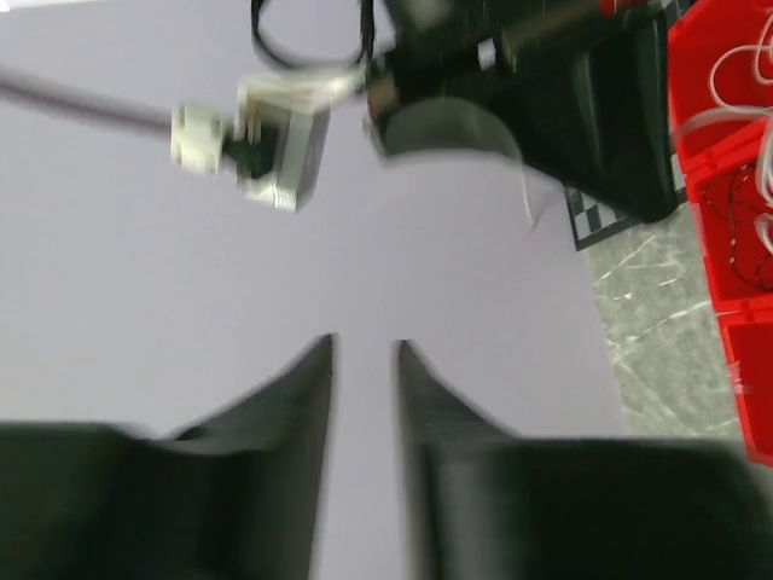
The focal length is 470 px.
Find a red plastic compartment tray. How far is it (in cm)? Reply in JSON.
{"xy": [733, 295], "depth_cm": 38.0}
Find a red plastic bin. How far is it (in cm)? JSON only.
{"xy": [747, 332], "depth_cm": 37.6}
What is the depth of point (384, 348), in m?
0.726
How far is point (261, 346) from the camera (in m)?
0.713
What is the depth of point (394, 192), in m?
0.766
